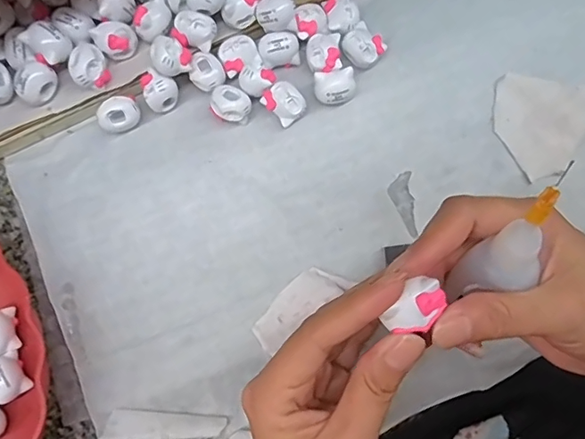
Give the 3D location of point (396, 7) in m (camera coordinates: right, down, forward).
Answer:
(0.071, -0.144, 0.338)

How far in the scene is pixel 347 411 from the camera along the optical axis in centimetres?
19.1

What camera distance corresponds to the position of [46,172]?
0.32 metres

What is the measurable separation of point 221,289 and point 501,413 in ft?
0.68

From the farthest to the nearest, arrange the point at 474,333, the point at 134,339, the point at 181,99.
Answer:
the point at 181,99 > the point at 134,339 > the point at 474,333

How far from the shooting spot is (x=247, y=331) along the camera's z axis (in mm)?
294

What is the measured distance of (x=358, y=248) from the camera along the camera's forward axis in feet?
1.00

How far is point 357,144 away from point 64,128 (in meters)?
0.19

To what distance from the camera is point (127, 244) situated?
30.8cm

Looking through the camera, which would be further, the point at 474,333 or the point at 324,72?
the point at 324,72

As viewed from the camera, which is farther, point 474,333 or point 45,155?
point 45,155

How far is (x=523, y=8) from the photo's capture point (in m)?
0.34

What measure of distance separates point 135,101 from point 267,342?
172mm

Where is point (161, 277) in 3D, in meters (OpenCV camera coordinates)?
(-0.079, 0.035, 0.304)

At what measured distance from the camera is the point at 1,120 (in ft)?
1.03

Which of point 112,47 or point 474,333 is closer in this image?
point 474,333

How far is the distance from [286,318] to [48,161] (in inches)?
7.07

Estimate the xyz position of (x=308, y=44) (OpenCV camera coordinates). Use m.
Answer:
(0.011, -0.113, 0.322)

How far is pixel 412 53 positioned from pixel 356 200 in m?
0.11

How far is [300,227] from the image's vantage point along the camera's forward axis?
1.007ft

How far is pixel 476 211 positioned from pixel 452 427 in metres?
0.21

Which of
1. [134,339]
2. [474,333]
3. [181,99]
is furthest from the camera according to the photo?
[181,99]

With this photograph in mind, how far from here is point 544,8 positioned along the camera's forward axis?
13.22 inches
